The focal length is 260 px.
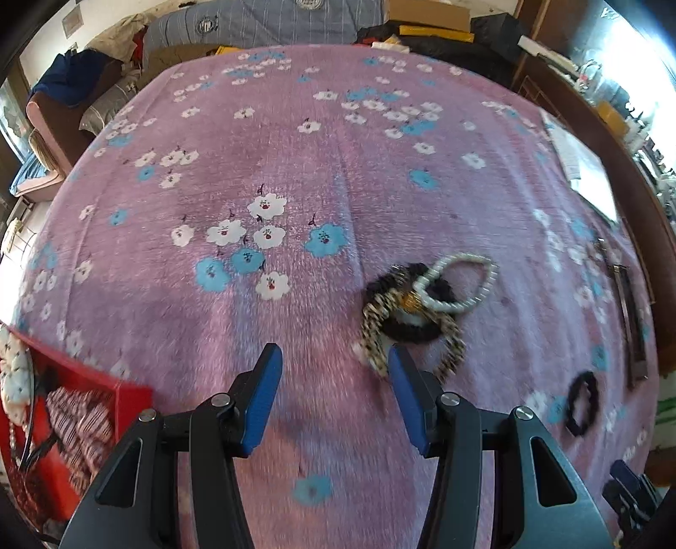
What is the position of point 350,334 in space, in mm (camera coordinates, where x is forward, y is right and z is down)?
(145, 8, 30)

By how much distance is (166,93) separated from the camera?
0.25m

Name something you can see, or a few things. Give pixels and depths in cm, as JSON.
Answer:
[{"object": "red tray", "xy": [127, 394], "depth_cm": 9.5}, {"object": "flowered purple cloth", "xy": [296, 178], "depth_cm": 18.6}]

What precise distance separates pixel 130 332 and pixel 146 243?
6.9 centimetres

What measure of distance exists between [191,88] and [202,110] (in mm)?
102

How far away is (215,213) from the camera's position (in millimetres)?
171

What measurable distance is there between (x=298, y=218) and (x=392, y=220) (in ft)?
0.22

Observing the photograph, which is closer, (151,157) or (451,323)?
(451,323)

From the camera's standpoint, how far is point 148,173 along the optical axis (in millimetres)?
187

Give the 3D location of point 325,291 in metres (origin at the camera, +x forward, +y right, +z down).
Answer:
(0.154, -0.006, 0.006)

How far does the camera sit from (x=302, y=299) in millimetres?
152

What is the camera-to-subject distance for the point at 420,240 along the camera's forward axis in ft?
0.56

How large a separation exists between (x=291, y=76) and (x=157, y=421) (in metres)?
0.38

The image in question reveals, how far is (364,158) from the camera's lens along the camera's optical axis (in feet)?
0.66

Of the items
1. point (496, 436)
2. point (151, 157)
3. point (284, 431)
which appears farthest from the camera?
point (151, 157)

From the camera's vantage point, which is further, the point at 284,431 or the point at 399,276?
the point at 399,276

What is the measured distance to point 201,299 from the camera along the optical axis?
0.15 m

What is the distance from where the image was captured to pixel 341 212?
0.579 ft
